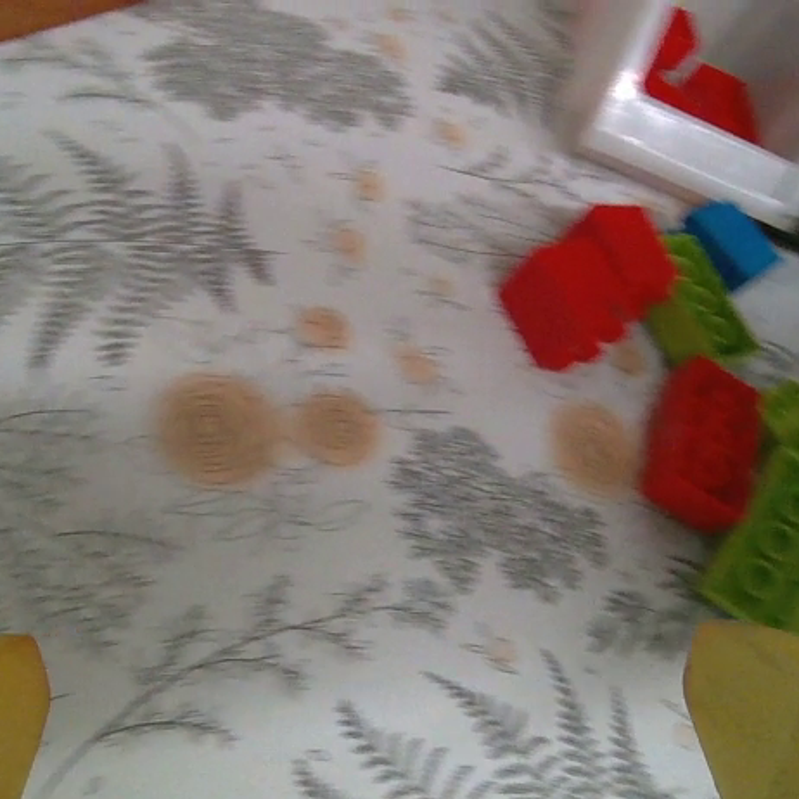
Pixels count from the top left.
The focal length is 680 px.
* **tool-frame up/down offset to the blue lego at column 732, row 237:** 1.2cm up
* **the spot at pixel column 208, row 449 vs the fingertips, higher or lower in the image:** Higher
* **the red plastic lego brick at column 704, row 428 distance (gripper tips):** 21.7cm
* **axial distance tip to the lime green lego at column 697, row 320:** 21.1cm
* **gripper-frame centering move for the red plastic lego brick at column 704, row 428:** 13.5cm right, 4.6cm down
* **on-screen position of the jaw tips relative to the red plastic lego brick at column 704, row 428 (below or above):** Below
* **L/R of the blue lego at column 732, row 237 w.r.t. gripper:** Right
